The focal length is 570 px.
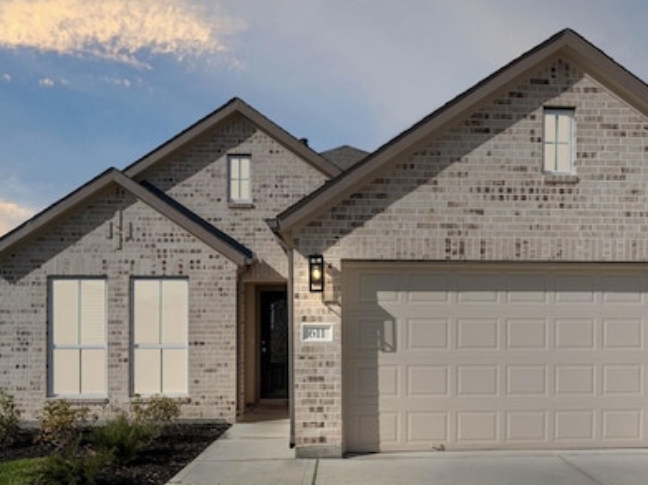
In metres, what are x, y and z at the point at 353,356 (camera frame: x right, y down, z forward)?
(0.43, 1.62, 7.93)

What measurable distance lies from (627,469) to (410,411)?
292 cm

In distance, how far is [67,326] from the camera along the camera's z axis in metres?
11.2

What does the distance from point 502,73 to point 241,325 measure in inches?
271

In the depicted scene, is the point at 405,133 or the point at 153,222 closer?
the point at 405,133

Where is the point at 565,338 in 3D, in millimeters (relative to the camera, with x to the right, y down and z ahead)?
(3531, 1400, 7929)

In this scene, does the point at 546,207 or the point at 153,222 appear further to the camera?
the point at 153,222

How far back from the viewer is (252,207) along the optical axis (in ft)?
42.5

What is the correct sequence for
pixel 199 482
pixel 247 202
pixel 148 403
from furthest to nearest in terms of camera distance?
pixel 247 202 > pixel 148 403 > pixel 199 482

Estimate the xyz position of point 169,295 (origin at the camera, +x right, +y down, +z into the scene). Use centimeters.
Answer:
(-292, 103, 1117)

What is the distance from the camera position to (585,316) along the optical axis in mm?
7950

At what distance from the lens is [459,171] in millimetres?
7896

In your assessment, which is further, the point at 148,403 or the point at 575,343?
the point at 148,403

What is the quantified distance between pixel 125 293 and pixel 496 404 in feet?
23.3

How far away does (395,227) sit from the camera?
7876 millimetres

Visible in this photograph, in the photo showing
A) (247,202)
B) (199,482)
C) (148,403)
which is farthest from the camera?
(247,202)

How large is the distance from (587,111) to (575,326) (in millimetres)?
3105

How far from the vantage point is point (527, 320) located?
7.96 m

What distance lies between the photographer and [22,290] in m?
11.2

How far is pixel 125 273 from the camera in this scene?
1112cm

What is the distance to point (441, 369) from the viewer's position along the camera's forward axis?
789 centimetres

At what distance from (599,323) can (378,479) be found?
3.98 meters

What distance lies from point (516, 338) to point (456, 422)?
1.49 m
